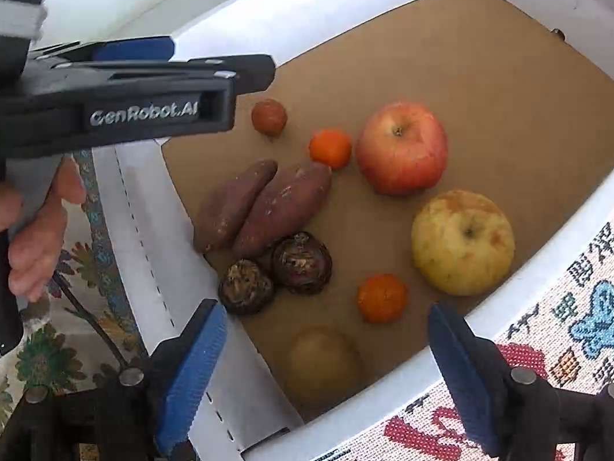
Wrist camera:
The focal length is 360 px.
To touch the yellow apple @ 461,235, would the camera have to travel farther than the small reddish orange fruit @ 269,116 is from it?
1) no 2) yes

1

Should I tell a person facing the camera to turn to their left from the yellow apple @ 461,235 to find the small reddish orange fruit @ 269,116?
1) yes 2) no

2

If the small reddish orange fruit @ 269,116 were in the middle of the frame, which direction, left or right, would the camera turn to put the red apple @ 400,152 there instead?
1) right 2) left

1

If only a small saucer is free to put one down on, which would fit on it less easily, the small reddish orange fruit @ 269,116 or the red apple @ 400,152?
1) the small reddish orange fruit 2) the red apple

2

Lit by the same flash from equal distance, which of the small reddish orange fruit @ 269,116 or the red apple @ 400,152 would block more of the light?
1) the red apple 2) the small reddish orange fruit

1

